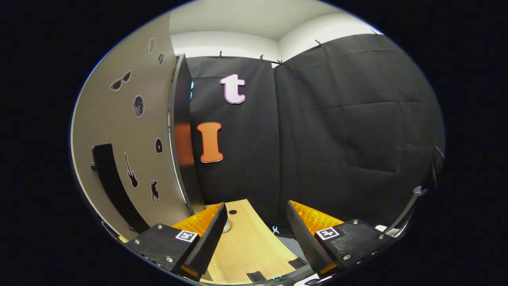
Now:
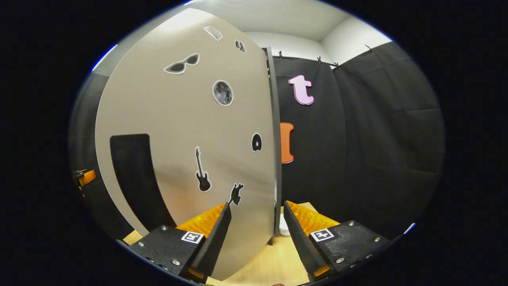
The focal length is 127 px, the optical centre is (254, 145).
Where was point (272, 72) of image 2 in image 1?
[174, 79]
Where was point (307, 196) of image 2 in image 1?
[243, 193]
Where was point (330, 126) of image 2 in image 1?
[261, 124]
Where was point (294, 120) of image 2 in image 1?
[222, 119]
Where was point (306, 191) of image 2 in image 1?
[240, 188]
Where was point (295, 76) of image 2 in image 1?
[228, 75]
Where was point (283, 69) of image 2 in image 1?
[217, 69]
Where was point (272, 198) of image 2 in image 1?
[179, 193]
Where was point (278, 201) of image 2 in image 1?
[186, 197]
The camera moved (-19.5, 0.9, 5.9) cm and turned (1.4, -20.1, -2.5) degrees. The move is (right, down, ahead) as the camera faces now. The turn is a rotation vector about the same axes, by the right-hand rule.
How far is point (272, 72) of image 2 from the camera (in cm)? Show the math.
In image 1: (174, 79)
Lens distortion: too large to triangulate
Depth ≈ 34.5 cm
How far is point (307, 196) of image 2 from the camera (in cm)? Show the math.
In image 1: (243, 193)
Lens distortion: too large to triangulate
Depth ≈ 91.7 cm
